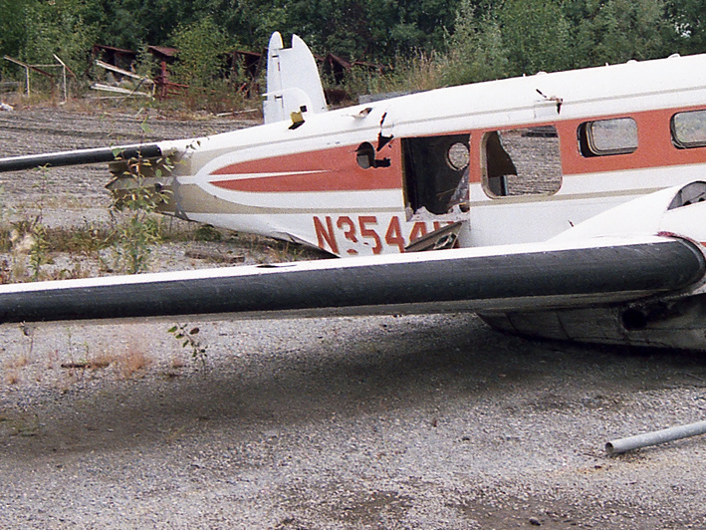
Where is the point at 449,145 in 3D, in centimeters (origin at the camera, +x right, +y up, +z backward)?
(100, 124, -1093)

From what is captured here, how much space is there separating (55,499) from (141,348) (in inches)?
142

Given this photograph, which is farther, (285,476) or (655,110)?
(655,110)

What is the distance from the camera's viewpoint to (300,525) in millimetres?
5758

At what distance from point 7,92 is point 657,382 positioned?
34705 mm

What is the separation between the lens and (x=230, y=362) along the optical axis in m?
9.44

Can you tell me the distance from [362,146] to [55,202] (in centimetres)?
1032

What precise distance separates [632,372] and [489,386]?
3.94ft

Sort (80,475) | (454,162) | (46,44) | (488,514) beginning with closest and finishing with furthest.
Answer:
(488,514) < (80,475) < (454,162) < (46,44)

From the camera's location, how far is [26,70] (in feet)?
126

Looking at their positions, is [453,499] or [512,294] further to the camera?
[512,294]

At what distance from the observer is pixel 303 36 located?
130 feet

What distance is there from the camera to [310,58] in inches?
550

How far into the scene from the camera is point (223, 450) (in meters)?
7.12

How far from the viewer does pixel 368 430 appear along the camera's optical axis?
738 cm

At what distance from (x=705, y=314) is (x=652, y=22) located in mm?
24940

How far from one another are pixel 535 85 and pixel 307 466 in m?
4.79

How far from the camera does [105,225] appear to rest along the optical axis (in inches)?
649

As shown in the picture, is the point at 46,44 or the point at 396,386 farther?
the point at 46,44

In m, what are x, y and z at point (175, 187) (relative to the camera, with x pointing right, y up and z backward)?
(-2.10, 0.94, -13.15)

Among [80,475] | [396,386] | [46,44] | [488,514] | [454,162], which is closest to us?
[488,514]

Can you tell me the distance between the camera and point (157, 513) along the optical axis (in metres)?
6.07

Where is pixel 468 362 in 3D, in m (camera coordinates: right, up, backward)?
(0.99, -0.83, -9.08)
